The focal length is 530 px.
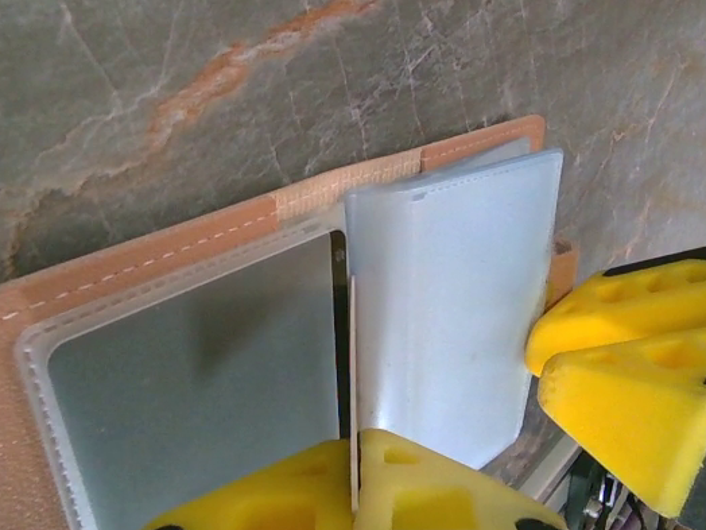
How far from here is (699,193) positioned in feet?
1.220

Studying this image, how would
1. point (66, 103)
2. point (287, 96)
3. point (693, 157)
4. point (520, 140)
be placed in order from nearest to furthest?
point (66, 103), point (287, 96), point (520, 140), point (693, 157)

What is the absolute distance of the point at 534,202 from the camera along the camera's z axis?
131 mm

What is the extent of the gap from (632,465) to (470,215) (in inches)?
2.71

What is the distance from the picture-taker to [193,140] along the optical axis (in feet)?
0.273

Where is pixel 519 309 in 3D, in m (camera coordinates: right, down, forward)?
(0.045, 0.012, 0.142)

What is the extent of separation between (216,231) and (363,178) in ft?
0.117

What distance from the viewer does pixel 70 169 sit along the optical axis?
0.071 meters

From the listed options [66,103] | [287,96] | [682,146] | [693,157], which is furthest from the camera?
[693,157]

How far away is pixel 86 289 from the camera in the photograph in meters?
0.076

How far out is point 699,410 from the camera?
0.107 meters

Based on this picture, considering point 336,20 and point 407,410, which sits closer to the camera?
point 336,20

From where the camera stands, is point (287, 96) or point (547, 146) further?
point (547, 146)

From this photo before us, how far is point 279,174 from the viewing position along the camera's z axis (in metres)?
0.097

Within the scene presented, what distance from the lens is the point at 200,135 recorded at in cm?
8.4

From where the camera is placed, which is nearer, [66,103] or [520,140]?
[66,103]

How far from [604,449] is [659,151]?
0.206 metres

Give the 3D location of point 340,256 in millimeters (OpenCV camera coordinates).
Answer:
(-3, -2, 110)

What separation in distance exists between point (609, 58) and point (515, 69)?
71mm

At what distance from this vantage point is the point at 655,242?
31.4cm

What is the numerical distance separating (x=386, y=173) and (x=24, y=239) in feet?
0.231

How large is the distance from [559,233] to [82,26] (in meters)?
0.177

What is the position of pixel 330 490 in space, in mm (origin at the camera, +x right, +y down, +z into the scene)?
(-3, 30, 71)
